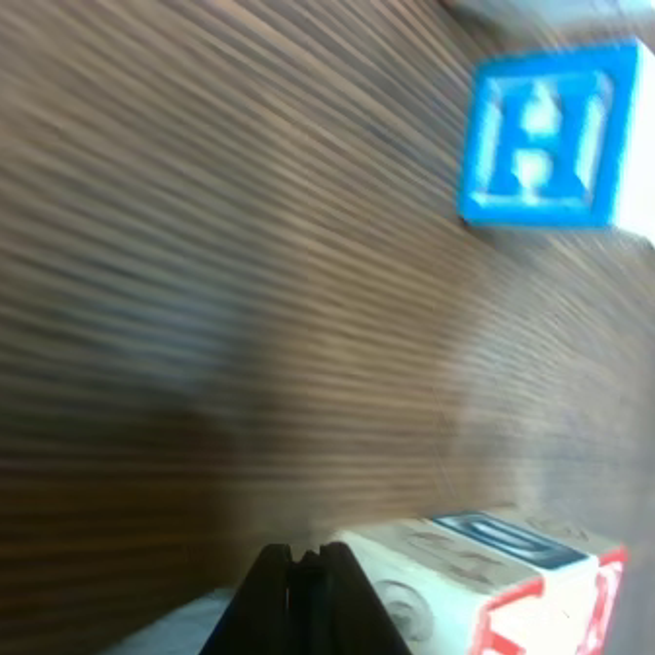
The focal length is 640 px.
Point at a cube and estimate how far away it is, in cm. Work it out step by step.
Position in the image: (577, 108)
Opposite edges: (567, 226), (579, 49)
Size in the image = √((579 - 567)² + (226 - 49)²) = 177 px
Physical size ≈ 3.0 cm
Distance from the camera = focal length × physical size / size in the image = 640 × 3.0 / 177 = 10.8 cm
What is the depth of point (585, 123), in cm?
10.8
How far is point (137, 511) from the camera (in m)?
0.082
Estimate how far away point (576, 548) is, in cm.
14.1
